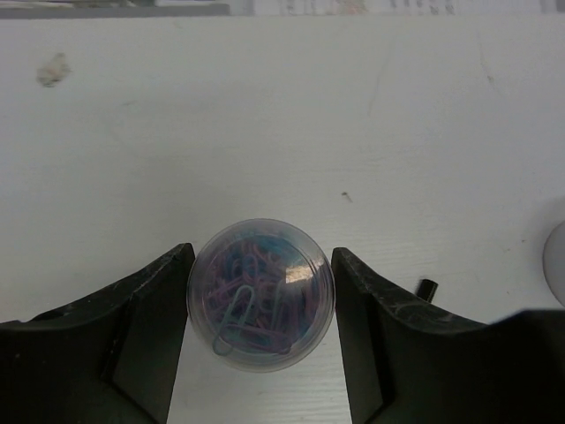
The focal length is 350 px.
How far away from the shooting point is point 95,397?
7.1 centimetres

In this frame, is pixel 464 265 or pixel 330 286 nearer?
pixel 330 286

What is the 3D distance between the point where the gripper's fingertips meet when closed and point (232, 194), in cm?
13.7

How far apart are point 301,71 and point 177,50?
0.358 feet

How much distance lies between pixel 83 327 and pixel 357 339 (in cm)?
7.3

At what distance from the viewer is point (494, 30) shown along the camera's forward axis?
1.047 ft

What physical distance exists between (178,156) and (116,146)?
0.169 feet

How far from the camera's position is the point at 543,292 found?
277mm

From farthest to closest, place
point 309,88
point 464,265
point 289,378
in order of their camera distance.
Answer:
point 309,88 → point 464,265 → point 289,378

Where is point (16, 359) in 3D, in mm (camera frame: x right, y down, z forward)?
(-38, 21, 50)

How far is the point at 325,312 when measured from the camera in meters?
0.138

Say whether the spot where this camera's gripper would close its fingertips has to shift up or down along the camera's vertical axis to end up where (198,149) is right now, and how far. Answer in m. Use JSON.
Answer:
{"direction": "up", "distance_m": 0.071}

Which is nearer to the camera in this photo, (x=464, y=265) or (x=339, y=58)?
(x=464, y=265)

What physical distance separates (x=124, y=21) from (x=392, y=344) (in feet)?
1.122

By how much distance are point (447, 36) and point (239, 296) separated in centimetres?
31.8

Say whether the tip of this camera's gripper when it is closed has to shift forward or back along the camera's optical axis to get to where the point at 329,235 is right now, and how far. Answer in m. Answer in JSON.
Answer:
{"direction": "forward", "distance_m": 0.127}

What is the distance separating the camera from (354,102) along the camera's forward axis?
299mm

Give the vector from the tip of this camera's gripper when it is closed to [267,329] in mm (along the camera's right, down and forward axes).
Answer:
(2, 27, -17)

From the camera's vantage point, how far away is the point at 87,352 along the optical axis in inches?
2.60

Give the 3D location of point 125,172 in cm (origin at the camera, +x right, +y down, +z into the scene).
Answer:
(-12.1, -3.4, 27.8)

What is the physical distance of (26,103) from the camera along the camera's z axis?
0.934ft

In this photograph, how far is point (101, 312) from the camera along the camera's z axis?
0.256 feet

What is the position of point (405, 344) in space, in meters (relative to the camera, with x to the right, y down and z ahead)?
(0.024, 0.024, 0.065)

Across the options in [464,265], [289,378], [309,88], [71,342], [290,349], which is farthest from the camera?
[309,88]

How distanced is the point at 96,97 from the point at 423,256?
300mm

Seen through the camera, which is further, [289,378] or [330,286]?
[289,378]

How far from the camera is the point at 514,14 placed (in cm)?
32.4
